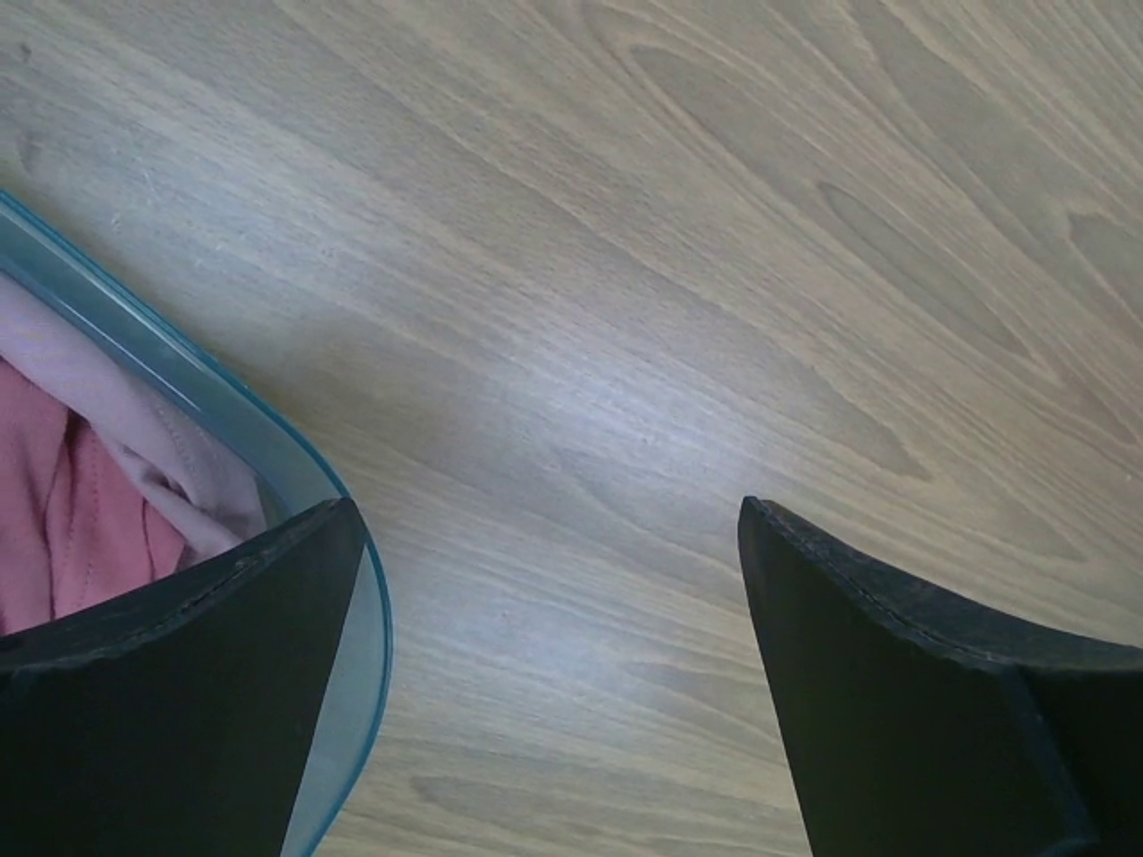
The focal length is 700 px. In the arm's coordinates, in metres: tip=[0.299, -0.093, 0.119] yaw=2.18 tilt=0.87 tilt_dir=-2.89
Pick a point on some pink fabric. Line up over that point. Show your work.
Pink fabric: pixel (84, 540)
Going straight down, the gripper lands at: (446, 459)
Gap right in the picture ≈ -0.099 m
Gap up in the picture ≈ -0.009 m
Picture right, in the arm's axes = (cos(yaw), sin(yaw)) = (cos(2.18), sin(2.18)) = (-0.572, 0.820)
Picture up, in the arm's axes = (-sin(yaw), cos(yaw)) = (-0.820, -0.572)
Move = gap right * picture right + gap up * picture up = -0.099 * (-0.572, 0.820) + (-0.009) * (-0.820, -0.572) = (0.064, -0.076) m
Goal = tip + move = (0.299, -0.093) + (0.064, -0.076) = (0.363, -0.169) m
Length of the move = sqrt(0.064^2 + (-0.076)^2) = 0.099 m
Lined up before the move (within 0.02 m)? 0.099 >= 0.02, so no
